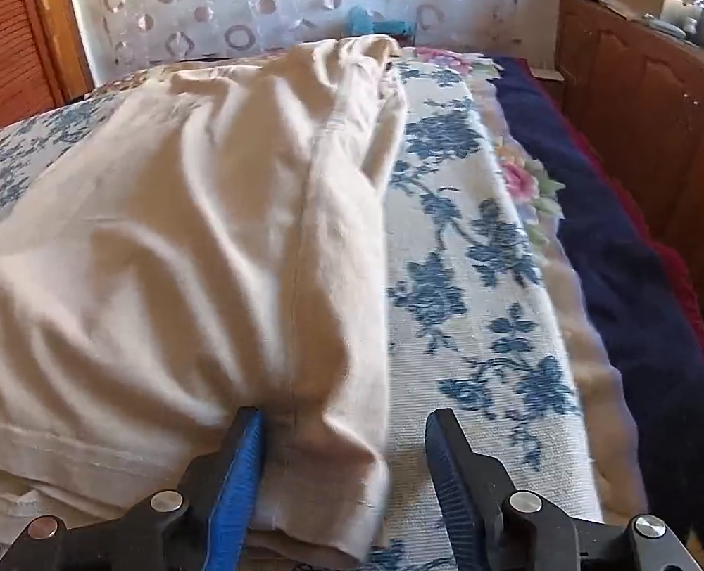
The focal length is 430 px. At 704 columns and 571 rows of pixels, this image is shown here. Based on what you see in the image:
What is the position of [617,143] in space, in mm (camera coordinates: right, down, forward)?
(1000, -547, 1366)

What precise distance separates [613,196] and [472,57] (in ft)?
2.840

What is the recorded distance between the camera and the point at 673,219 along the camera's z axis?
3.574ft

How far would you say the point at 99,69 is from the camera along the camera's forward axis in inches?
74.67

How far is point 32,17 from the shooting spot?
2.940ft

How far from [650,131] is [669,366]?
44.61 inches

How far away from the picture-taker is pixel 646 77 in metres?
1.098

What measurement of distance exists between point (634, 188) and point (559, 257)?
3.478ft

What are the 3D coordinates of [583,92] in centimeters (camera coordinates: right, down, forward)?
(100.3, -85.0, 156.8)

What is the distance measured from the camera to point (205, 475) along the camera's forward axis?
0.270 feet

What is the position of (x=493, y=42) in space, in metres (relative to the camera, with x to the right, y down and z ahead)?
(0.683, -1.180, 1.794)

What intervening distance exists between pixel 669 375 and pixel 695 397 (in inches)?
1.75

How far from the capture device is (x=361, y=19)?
5.674 feet

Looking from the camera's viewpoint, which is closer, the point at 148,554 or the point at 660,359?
the point at 148,554

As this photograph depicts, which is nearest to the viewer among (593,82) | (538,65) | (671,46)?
(671,46)

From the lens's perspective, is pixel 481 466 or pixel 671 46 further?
pixel 671 46

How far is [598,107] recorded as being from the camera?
4.822 feet

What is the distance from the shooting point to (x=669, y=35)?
1003 mm

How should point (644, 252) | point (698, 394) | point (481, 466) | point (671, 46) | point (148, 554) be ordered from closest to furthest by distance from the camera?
point (148, 554) → point (481, 466) → point (698, 394) → point (644, 252) → point (671, 46)

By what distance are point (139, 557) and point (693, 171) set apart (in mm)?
1428

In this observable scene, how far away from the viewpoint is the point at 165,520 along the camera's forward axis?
0.067 metres

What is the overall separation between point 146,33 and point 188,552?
2.411m

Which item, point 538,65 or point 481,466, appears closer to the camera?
point 481,466
